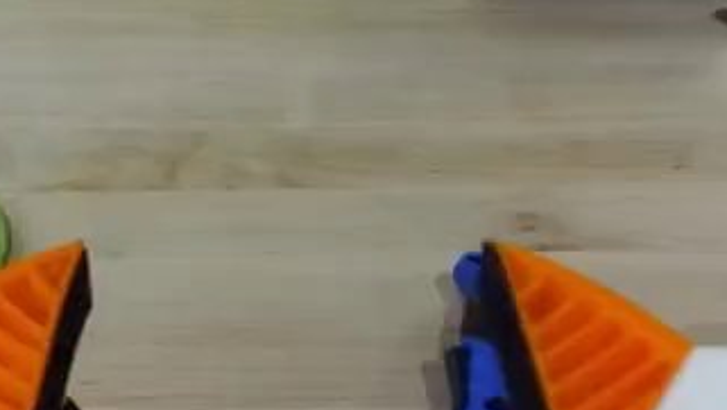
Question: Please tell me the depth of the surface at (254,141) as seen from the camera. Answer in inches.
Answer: That's 21in.

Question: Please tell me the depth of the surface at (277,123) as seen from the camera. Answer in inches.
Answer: That's 21in.

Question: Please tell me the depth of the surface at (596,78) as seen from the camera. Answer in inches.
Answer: That's 22in.

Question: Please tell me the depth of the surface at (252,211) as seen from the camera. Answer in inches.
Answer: That's 20in.

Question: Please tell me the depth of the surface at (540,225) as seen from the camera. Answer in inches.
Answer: That's 20in.

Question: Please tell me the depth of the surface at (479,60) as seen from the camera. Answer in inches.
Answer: That's 22in.

